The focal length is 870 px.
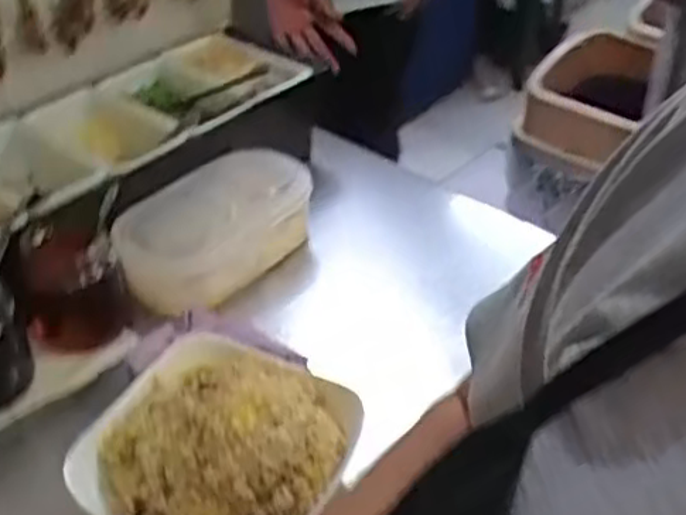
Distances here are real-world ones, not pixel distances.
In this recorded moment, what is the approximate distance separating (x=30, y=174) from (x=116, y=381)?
0.616 ft

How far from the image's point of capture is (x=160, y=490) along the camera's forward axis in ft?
1.595

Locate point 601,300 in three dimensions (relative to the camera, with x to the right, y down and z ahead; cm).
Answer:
(7.8, 1.3, 26.1)

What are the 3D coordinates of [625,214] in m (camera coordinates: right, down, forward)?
(0.090, -0.014, 0.275)

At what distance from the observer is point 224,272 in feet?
2.110

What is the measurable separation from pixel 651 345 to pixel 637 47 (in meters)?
1.254

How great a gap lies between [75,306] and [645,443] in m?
0.478

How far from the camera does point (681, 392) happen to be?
0.225 metres

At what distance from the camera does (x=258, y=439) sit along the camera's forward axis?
0.491 m

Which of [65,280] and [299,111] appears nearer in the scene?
[65,280]

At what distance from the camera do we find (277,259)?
0.693m

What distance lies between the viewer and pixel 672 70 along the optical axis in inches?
43.03

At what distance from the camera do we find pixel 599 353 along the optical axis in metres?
0.248

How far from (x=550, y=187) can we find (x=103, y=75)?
31.07 inches

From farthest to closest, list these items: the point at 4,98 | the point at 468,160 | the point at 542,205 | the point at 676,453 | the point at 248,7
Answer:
1. the point at 468,160
2. the point at 542,205
3. the point at 248,7
4. the point at 4,98
5. the point at 676,453

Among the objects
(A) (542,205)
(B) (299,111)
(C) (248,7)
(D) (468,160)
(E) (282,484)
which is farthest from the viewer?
(D) (468,160)

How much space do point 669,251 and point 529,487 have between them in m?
0.078

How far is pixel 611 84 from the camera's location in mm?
1366

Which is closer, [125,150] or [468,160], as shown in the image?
[125,150]

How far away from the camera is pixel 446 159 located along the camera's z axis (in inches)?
68.55

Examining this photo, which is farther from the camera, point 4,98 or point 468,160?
point 468,160

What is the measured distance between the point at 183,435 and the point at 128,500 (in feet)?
0.153

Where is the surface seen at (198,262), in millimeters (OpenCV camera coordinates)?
(-105, 4, 632)
